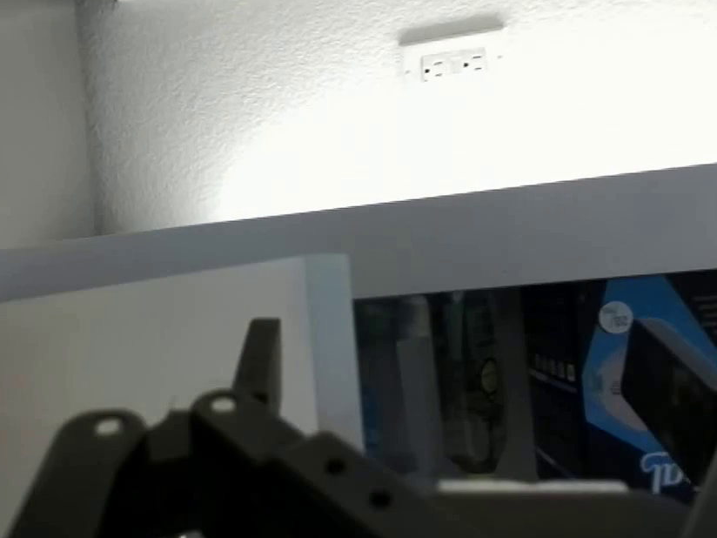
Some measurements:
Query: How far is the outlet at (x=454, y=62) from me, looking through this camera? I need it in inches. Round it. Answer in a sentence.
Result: The outlet at (x=454, y=62) appears at a camera distance of 27 inches.
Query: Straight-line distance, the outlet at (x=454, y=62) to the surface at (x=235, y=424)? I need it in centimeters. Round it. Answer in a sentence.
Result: The surface at (x=235, y=424) lies at a distance from the outlet at (x=454, y=62) of about 64 centimeters.
